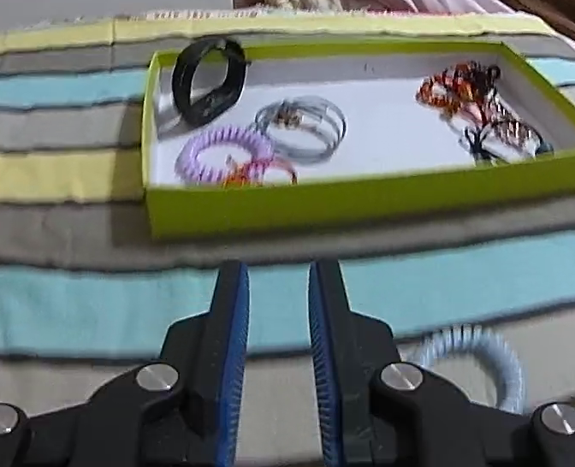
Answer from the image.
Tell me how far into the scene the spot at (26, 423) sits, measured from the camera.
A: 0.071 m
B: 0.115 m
A
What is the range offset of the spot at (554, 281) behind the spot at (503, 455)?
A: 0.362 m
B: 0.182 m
B
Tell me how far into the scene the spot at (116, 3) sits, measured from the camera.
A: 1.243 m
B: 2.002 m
A
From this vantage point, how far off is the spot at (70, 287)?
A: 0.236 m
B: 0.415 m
A
